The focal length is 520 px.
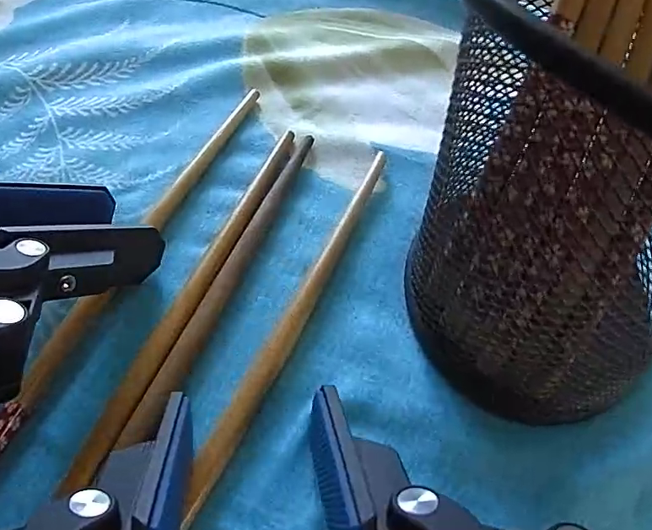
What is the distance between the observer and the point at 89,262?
11.8 cm

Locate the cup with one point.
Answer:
(608, 237)

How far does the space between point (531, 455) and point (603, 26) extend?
0.348 feet

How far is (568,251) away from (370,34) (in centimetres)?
18.1

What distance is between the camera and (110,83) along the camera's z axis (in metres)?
0.210

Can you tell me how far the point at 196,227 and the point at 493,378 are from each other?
101mm

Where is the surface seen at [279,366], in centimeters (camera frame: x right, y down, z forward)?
(-1.2, 2.7, 13.4)

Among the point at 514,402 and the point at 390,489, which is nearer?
the point at 390,489

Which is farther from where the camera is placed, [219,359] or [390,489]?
[219,359]

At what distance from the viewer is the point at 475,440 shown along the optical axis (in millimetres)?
124

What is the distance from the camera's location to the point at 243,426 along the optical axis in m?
0.124

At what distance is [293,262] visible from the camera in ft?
0.510

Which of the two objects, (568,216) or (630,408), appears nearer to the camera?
(568,216)

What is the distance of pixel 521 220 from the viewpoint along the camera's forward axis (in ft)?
0.296

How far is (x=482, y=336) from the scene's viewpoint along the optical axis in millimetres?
117

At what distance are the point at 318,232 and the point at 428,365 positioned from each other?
0.054 meters

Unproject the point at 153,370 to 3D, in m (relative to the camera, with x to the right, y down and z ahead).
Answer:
(-0.045, 0.028, 0.130)

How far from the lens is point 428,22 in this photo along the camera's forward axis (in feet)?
0.772
